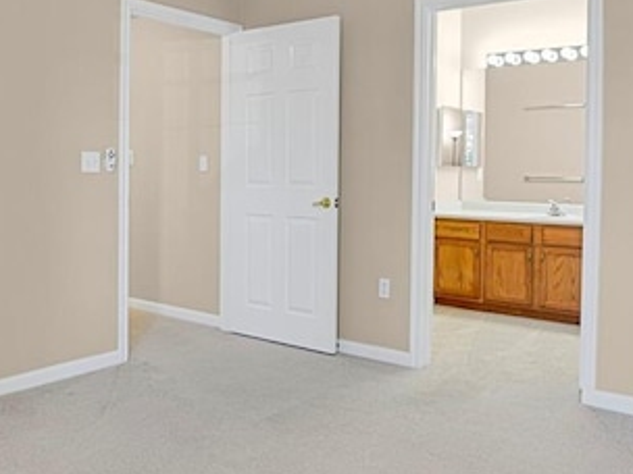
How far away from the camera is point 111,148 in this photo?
3.83 metres

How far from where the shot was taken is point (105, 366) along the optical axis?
3913mm

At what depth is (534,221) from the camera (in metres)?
5.20

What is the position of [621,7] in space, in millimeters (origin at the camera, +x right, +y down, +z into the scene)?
(1446, -1098, 3223)

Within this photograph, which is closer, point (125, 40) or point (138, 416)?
point (138, 416)

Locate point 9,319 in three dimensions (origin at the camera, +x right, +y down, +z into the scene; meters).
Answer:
(-1.55, 0.41, 3.45)

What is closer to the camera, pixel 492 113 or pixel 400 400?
pixel 400 400

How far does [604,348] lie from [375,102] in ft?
5.97

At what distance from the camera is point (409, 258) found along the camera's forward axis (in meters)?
4.04

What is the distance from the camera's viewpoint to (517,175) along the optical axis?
5.94 m

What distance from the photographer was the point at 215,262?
4926 millimetres

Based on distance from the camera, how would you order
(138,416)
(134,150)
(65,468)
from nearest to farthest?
(65,468) → (138,416) → (134,150)

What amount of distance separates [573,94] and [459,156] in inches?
42.6

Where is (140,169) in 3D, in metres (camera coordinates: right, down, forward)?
(-1.39, -0.54, 5.32)

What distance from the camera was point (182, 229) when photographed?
200 inches

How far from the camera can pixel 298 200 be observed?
4.34 m

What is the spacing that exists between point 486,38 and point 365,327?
10.3 feet

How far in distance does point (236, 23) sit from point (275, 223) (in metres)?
1.41

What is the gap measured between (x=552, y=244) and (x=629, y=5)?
2234 mm

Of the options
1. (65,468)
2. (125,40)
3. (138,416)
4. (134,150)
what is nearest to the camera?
(65,468)

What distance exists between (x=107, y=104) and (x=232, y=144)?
104 cm

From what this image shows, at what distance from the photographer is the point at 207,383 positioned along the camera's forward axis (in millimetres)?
3646

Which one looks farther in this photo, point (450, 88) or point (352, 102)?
point (450, 88)
